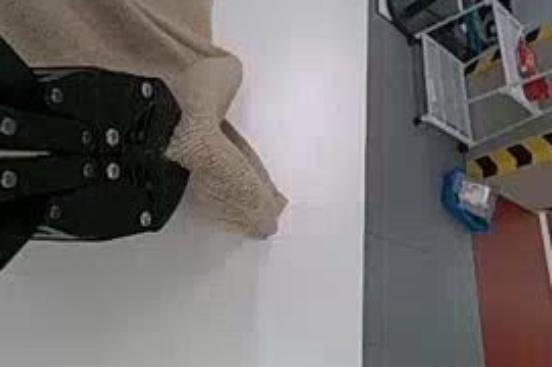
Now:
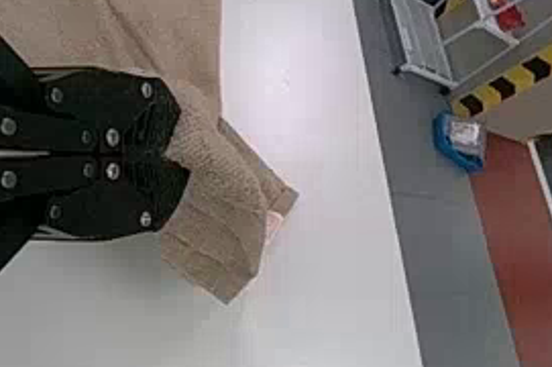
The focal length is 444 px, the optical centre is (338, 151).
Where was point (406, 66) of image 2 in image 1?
[427, 117]
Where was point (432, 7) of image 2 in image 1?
[463, 64]
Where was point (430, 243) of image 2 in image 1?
[420, 298]
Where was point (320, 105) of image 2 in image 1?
[312, 154]
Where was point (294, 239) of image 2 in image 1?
[256, 282]
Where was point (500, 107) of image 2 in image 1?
[514, 173]
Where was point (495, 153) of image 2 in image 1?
[503, 219]
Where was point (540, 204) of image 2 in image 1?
[542, 279]
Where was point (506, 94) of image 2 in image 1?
[522, 162]
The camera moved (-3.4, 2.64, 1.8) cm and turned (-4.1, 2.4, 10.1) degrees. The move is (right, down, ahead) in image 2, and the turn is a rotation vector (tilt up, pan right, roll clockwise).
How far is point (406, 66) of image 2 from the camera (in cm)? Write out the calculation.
Same point in image 1: (427, 117)
Lens distortion: small
With the camera's turn undone = (427, 117) rotated by (4.1, -2.4, -10.1) degrees = (398, 72)
Parallax in x = 398 - 406 = -8 px, too small to triangulate
Estimated depth: about 217.7 cm
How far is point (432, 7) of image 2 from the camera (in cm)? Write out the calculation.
Same point in image 1: (463, 64)
Lens distortion: small
With the camera's turn undone = (463, 64) rotated by (4.1, -2.4, -10.1) degrees = (425, 12)
Parallax in x = 425 - 432 = -7 px, too small to triangulate
Estimated depth: about 263.2 cm
